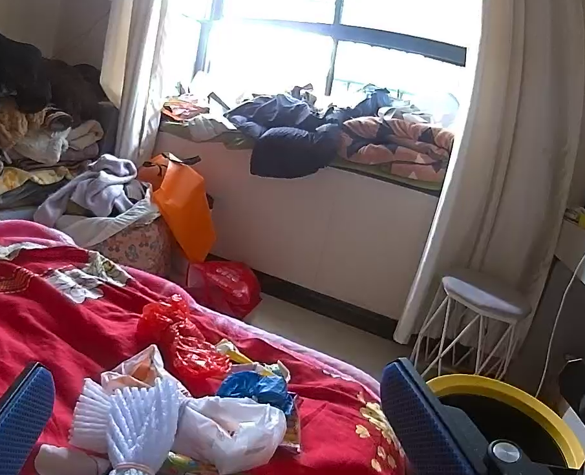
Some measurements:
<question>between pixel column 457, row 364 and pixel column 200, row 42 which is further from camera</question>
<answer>pixel column 200, row 42</answer>
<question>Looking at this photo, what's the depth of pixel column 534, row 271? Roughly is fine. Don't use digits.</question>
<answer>one hundred thirty-two centimetres</answer>
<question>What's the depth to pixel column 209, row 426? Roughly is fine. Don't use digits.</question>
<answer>twenty-five centimetres</answer>
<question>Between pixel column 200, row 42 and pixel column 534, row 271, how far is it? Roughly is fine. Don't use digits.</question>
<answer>two hundred twenty-six centimetres</answer>
